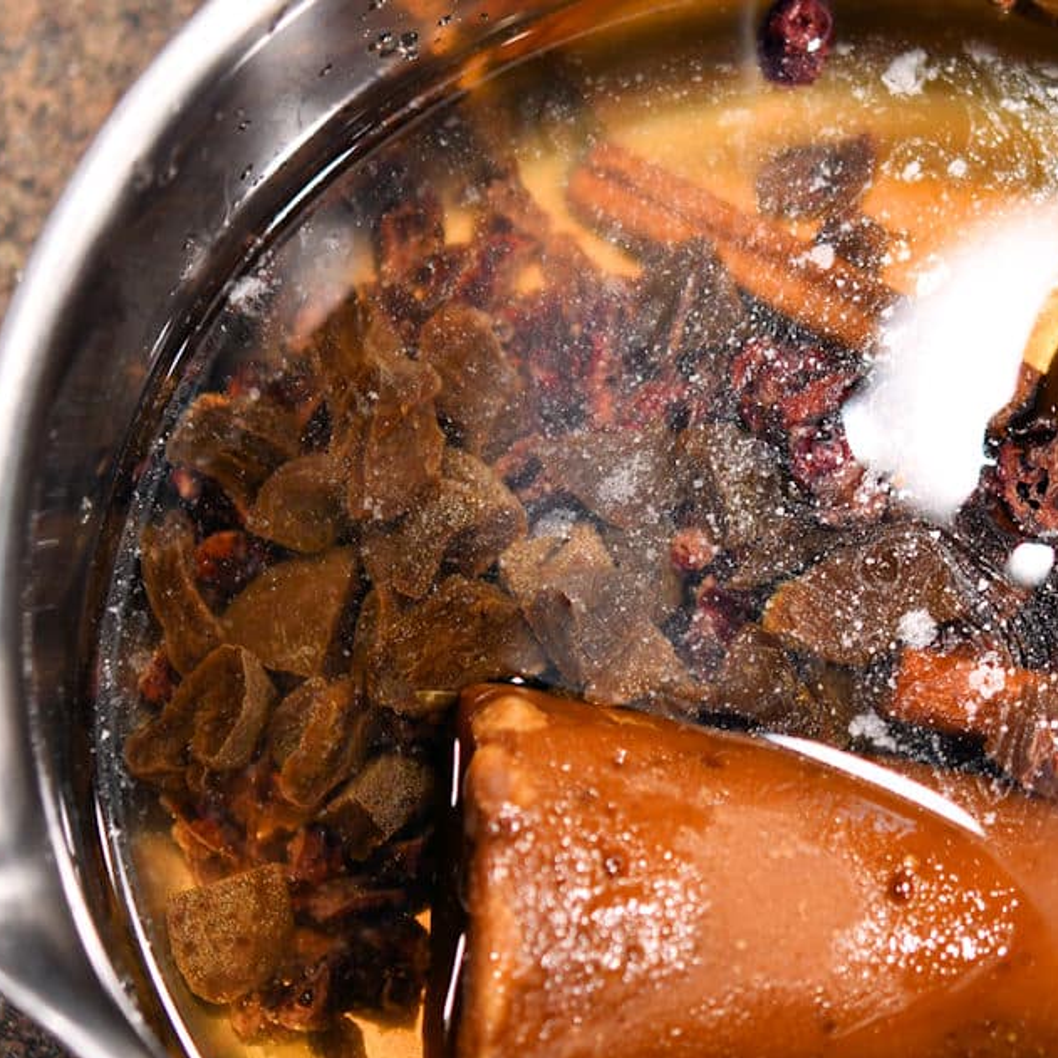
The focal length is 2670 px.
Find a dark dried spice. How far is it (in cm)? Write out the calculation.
Pixel: (871, 596)
Endpoints: (767, 631), (961, 564)
Size in the image = √((961 - 767)² + (631 - 564)²) = 205 px
True size ≈ 2.5 cm
Distance from the camera = focal length × true size / size in the image = 2670 × 2.5 / 205 = 32.6 cm
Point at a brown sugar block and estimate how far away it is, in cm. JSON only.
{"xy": [792, 939], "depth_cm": 30.8}
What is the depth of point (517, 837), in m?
0.303
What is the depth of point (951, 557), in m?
0.335
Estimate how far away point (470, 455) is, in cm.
33.1
